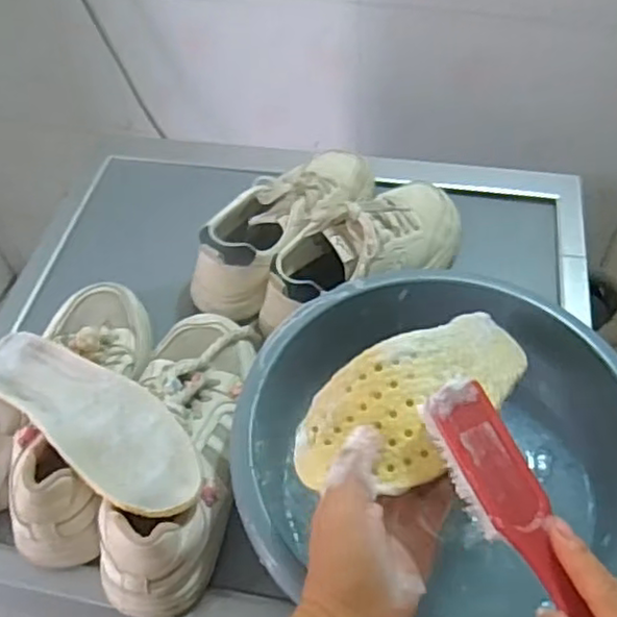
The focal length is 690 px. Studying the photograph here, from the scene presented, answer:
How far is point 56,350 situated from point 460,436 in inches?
14.52

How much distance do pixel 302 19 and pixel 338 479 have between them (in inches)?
32.72

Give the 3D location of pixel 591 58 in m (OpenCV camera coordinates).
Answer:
(0.395, -0.350, 0.960)

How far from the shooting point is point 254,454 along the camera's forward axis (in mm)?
485

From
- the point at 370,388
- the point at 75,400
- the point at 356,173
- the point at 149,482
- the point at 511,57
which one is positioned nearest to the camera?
the point at 370,388

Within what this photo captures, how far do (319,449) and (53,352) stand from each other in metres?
0.286

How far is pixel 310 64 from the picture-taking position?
1073 millimetres

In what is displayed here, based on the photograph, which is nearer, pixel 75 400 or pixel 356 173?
pixel 75 400

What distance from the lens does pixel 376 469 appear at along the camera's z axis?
408mm

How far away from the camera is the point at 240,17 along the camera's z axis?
1.045 m

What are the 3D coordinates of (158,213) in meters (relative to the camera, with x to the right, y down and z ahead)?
(-0.183, -0.117, 0.835)

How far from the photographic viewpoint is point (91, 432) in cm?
52.9

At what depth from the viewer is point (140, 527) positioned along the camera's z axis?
47.1cm

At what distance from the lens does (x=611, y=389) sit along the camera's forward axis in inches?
20.62

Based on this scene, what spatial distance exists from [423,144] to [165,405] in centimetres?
71.8

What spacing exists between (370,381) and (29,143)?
49.94 inches

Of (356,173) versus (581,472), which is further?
(356,173)

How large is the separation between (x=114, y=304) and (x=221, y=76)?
2.010 ft

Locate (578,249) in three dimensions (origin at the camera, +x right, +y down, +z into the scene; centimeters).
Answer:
(28.8, -6.3, 73.6)

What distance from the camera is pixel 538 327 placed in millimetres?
560

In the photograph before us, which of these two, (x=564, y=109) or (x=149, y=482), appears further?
(x=564, y=109)

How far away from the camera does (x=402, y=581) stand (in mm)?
393

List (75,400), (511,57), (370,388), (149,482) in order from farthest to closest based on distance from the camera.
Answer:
1. (511,57)
2. (75,400)
3. (149,482)
4. (370,388)
